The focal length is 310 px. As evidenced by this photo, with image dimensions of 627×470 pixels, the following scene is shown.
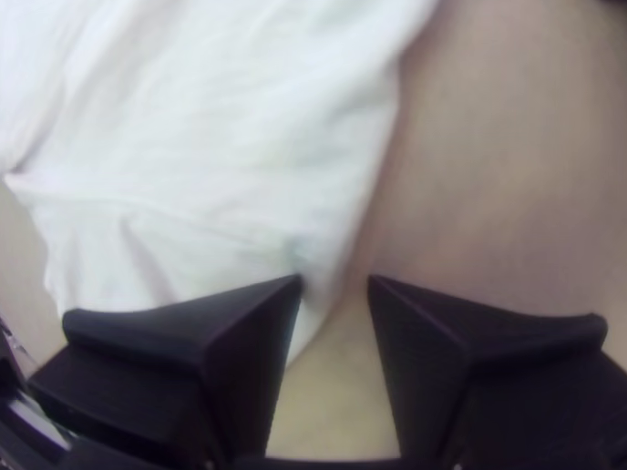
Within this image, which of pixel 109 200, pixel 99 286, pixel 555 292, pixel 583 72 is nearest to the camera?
pixel 583 72

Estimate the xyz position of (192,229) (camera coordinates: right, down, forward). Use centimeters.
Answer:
(-5.1, -0.2, 12.7)

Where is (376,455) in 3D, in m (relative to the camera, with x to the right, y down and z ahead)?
(0.033, 0.128, 0.144)

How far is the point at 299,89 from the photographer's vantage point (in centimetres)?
10.1

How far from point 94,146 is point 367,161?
0.140 m

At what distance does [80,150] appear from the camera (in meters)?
0.135

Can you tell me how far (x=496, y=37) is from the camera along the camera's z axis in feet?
0.260

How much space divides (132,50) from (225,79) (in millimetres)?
61

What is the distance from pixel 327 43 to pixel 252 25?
0.103ft

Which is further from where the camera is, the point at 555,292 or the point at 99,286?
the point at 99,286

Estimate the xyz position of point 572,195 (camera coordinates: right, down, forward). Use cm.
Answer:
(9.6, -1.2, 8.7)

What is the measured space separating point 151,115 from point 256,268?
0.267ft

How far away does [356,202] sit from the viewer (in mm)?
107

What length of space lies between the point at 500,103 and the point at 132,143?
15.4cm

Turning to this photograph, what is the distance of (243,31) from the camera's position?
0.099 meters

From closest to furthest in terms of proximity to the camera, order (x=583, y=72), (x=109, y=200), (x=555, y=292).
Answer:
(x=583, y=72)
(x=555, y=292)
(x=109, y=200)

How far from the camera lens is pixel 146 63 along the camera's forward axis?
0.368 feet

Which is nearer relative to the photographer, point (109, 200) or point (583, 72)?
point (583, 72)

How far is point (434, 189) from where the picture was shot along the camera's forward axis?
10.0cm

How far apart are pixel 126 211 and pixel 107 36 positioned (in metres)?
0.095

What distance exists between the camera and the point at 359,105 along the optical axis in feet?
0.321

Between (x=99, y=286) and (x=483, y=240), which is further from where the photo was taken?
(x=99, y=286)

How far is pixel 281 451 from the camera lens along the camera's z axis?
0.160 meters
